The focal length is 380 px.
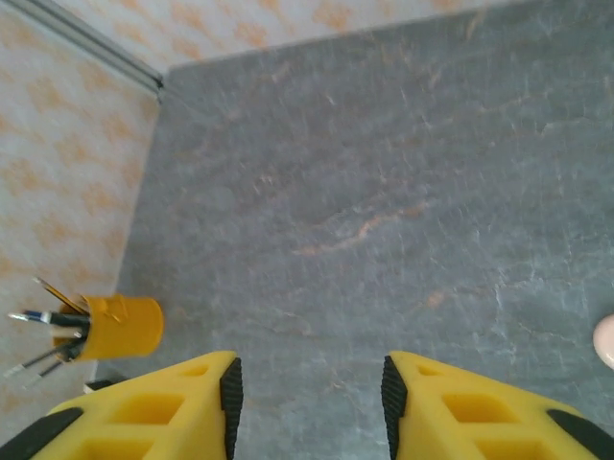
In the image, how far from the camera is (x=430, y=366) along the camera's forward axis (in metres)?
0.08

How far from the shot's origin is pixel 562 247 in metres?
0.35

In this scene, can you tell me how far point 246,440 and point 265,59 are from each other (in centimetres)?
54.9

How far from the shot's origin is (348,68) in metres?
0.51

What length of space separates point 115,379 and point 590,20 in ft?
2.60

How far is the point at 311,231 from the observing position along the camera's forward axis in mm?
486

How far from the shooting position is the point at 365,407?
1.335 feet

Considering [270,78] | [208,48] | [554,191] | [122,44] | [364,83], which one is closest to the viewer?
[554,191]

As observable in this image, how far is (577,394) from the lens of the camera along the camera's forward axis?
32.1 centimetres

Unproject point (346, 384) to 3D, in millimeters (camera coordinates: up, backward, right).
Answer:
(-178, -422, 41)

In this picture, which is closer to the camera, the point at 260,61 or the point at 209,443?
the point at 209,443

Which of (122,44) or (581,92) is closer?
(581,92)

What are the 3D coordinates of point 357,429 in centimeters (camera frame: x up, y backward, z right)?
(-22.1, -40.6, 5.1)

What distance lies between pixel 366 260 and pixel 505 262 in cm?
14.6

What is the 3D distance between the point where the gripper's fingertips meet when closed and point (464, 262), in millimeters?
335

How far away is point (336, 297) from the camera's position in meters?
0.45

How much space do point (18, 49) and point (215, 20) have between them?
312 mm

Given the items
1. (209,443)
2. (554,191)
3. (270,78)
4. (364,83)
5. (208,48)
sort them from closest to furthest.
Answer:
(209,443) < (554,191) < (364,83) < (270,78) < (208,48)

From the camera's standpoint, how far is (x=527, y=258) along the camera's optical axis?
361 millimetres

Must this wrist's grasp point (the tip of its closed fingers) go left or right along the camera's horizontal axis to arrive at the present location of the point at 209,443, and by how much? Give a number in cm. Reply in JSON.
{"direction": "left", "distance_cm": 1.9}

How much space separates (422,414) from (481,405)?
0.01 m

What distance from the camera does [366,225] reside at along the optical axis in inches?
17.72

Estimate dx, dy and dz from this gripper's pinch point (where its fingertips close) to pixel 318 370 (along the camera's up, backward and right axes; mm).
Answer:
(-134, -348, 9)

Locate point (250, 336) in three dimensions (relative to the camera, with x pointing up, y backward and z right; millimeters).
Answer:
(-147, -498, -80)

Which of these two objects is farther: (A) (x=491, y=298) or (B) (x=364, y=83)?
(B) (x=364, y=83)

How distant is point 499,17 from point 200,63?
0.48 meters

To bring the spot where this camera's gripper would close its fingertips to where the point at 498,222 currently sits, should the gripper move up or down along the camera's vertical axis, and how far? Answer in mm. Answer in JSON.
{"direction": "up", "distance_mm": 39}
